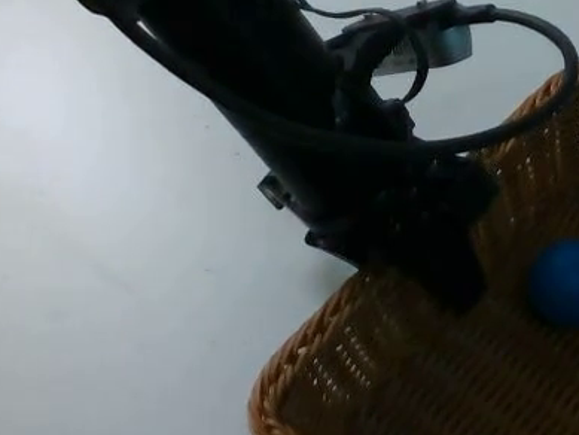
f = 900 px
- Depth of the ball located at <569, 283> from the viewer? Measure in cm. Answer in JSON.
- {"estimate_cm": 44.5}
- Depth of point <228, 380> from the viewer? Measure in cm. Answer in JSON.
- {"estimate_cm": 49.4}
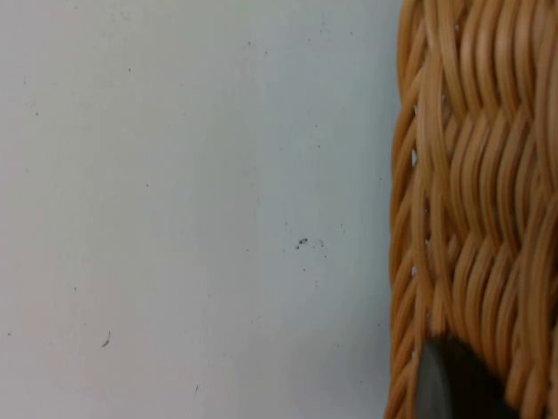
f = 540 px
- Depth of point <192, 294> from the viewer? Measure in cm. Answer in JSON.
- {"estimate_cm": 22.6}
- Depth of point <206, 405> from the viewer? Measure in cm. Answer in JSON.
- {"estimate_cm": 23.5}
